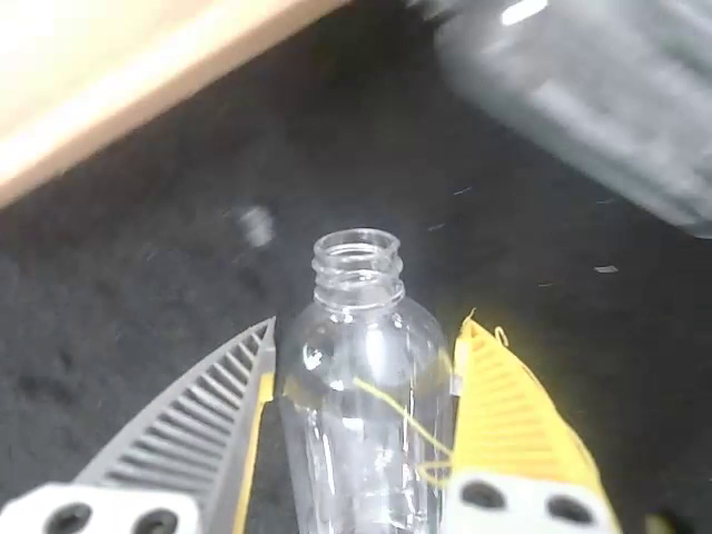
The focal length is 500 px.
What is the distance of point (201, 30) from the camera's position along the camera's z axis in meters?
0.09

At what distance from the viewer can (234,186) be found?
0.16 meters

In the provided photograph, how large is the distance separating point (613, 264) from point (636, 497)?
0.10 m

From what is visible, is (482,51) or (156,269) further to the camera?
(156,269)

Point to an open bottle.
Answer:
[363,389]

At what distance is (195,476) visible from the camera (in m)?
0.08

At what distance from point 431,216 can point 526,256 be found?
3.5 centimetres

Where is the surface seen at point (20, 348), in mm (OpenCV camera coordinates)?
(-119, 33, 187)

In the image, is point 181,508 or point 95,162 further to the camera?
point 95,162

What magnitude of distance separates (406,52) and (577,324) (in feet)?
0.35

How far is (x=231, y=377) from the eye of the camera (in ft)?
0.35

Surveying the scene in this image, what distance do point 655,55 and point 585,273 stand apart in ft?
0.24

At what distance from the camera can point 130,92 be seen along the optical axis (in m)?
0.10

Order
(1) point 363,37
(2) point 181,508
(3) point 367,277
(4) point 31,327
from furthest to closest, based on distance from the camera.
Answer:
(4) point 31,327 > (1) point 363,37 > (3) point 367,277 > (2) point 181,508

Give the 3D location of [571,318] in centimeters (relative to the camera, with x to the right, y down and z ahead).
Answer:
(7.9, 2.0, 17.5)

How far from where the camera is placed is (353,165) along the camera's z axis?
15.7cm

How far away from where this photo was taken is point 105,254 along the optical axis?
171 millimetres

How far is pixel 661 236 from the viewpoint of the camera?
0.16 metres
